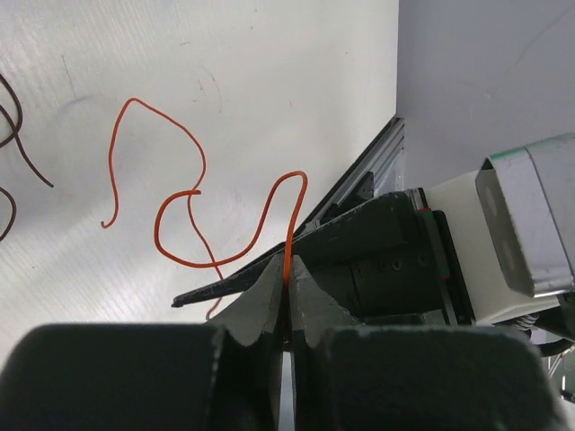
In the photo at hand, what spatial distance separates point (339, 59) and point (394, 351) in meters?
0.512

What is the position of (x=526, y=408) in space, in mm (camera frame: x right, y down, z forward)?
(19, 15, 28)

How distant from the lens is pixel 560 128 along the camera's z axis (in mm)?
655

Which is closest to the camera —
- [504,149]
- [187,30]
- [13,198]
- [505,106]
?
[13,198]

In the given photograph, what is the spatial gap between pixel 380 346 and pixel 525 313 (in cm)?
15.4

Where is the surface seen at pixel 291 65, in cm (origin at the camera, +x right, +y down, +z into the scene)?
(0.2, -17.4, 39.4)

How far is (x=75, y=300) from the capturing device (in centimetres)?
24.5

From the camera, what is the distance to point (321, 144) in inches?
19.58

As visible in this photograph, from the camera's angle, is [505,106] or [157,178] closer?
[157,178]

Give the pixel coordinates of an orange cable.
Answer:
[294, 215]

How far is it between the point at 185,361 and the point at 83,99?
0.786ft

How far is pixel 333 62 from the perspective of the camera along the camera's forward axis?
473 millimetres

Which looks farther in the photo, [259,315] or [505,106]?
[505,106]

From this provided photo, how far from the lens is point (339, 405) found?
0.093 ft

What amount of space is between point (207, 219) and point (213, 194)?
2.5 centimetres

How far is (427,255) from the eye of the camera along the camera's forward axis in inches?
5.81

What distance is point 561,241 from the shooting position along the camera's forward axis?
0.348 feet

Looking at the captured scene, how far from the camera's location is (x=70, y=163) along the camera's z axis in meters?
0.221
